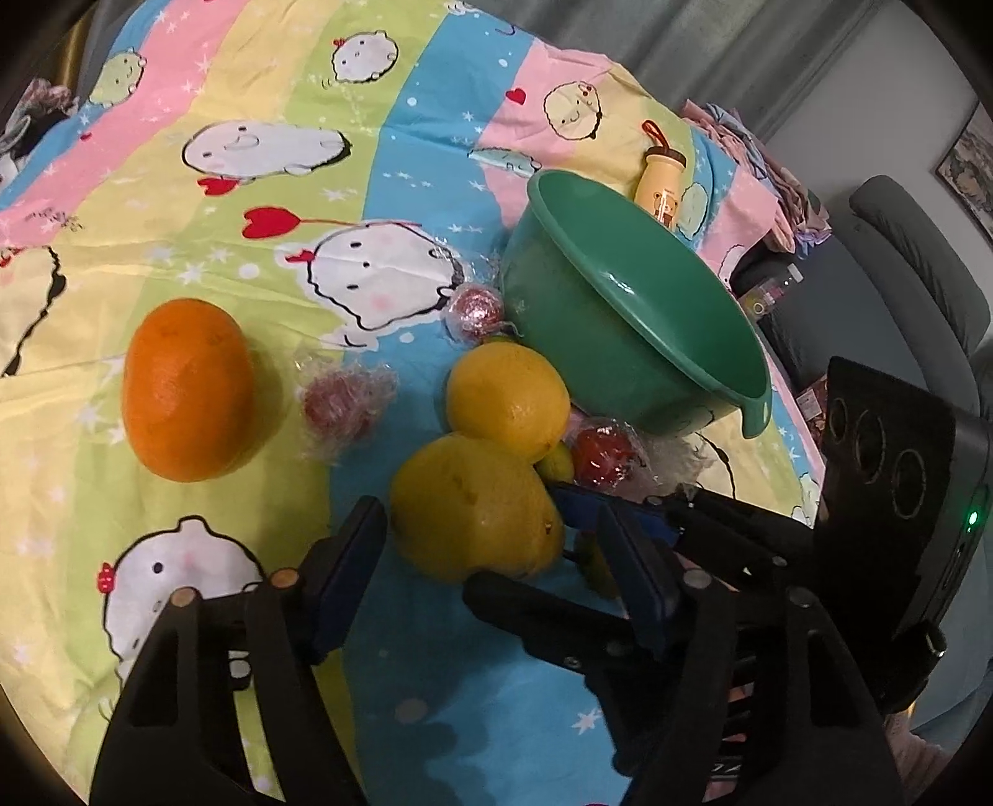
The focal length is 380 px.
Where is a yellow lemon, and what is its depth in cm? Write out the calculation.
Position in the image: (509, 400)
Edge pixels: (450, 373), (567, 422)
Apparent size = √((567 − 450)² + (422 − 373)²) = 127 px
Actual size ≈ 5.3 cm
Distance = focal length × actual size / apparent size = 380 × 5.3 / 127 = 15.9 cm
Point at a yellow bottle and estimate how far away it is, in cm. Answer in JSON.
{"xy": [661, 180], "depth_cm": 43.0}
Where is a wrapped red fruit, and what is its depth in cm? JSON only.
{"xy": [339, 407], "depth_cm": 12.8}
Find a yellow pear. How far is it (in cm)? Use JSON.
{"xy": [475, 506], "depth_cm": 10.5}
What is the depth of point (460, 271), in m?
0.24
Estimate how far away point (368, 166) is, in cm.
27.4
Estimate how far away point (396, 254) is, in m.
0.22
